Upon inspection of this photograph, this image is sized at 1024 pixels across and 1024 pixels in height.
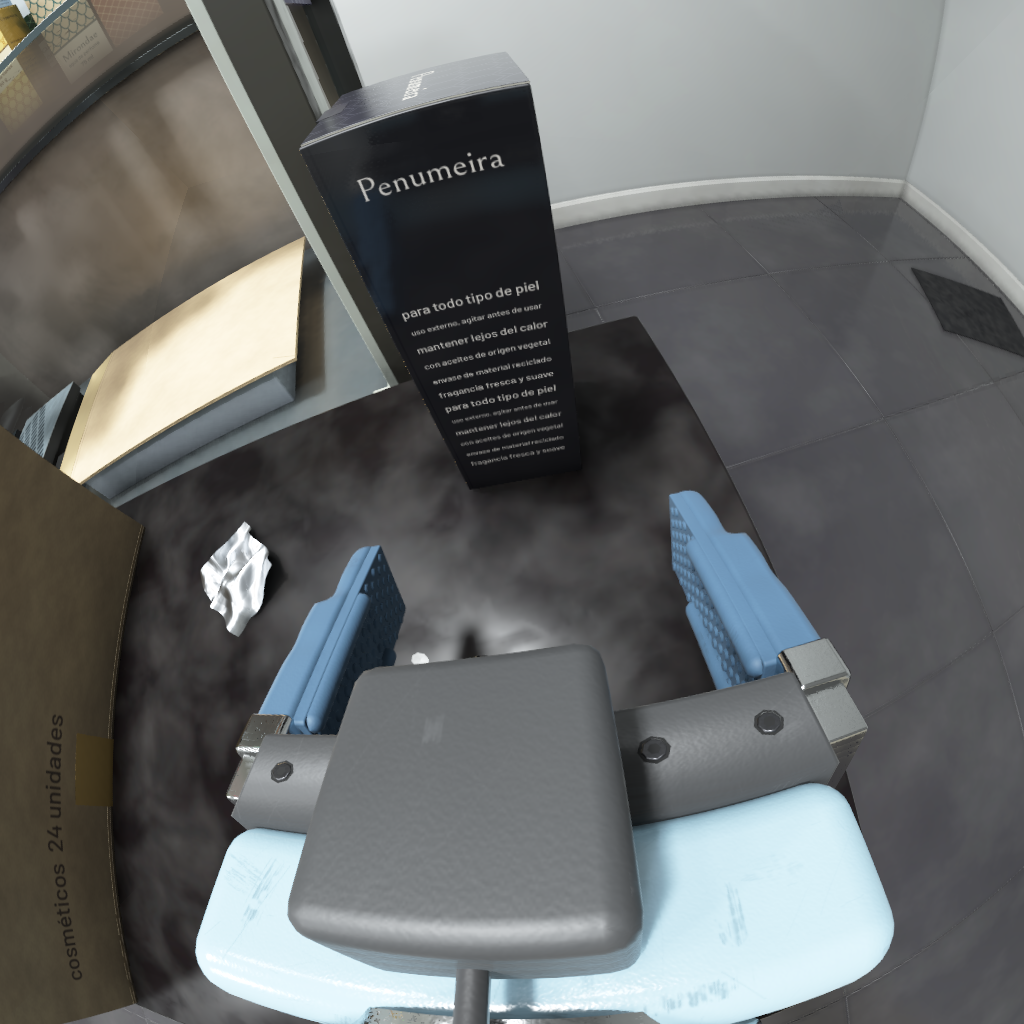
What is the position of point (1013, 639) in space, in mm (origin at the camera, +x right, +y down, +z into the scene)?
(1170, 298, 646)

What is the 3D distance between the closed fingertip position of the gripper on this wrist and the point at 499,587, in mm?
71

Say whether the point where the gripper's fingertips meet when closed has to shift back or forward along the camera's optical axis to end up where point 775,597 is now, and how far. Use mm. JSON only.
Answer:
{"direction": "back", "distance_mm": 64}

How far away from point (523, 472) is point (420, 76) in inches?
7.20

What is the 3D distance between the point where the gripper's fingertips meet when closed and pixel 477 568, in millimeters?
78

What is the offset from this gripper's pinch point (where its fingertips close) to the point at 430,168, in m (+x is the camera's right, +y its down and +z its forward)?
(-0.027, -0.104, -0.056)

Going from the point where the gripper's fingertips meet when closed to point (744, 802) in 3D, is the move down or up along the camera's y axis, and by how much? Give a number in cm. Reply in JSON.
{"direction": "down", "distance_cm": 2.4}

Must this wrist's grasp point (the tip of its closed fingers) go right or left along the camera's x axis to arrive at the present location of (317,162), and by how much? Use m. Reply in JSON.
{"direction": "left", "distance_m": 0.056}

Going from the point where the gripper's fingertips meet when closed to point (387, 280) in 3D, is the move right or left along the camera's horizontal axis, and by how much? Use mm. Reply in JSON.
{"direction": "left", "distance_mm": 44}

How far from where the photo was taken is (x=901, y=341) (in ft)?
3.44

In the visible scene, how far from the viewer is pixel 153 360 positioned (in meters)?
0.47

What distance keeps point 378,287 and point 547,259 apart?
2.08 inches

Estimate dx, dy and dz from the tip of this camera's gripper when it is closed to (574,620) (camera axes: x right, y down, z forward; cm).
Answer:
(2.3, 3.4, 5.4)

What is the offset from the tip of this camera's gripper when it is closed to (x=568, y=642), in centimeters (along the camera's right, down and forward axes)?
(2.0, 4.4, 5.0)

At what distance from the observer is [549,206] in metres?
0.12

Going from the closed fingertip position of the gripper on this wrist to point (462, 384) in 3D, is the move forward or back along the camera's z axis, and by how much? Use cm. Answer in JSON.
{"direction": "forward", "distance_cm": 2.2}

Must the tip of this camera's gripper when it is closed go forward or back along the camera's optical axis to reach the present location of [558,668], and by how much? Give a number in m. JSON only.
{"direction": "back", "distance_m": 0.106}

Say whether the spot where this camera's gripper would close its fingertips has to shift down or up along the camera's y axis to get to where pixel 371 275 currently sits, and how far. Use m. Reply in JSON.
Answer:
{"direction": "up", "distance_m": 0.086}

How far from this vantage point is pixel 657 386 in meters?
0.26

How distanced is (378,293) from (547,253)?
54 mm
